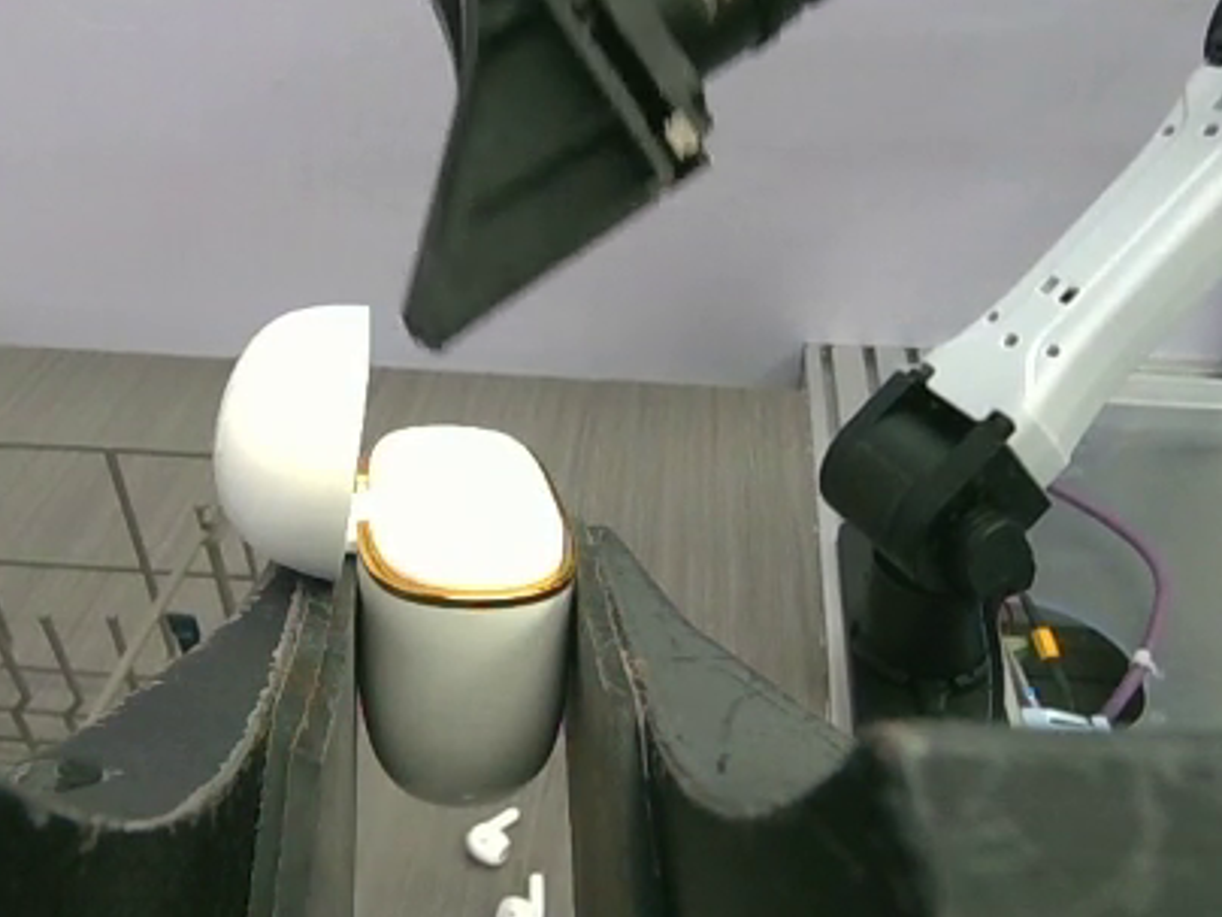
Q: What's nearer the camera in this picture, the earbud located at column 521, row 912 or the lid located at column 297, row 382?
A: The lid.
Q: What size is the lid located at column 297, row 382 along its longest edge?
A: Roughly 2.6 cm.
